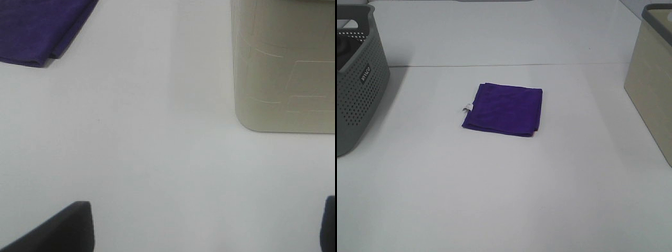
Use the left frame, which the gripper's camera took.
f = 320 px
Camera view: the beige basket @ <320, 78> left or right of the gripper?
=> right
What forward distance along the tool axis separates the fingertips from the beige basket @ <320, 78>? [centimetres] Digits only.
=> 20.9
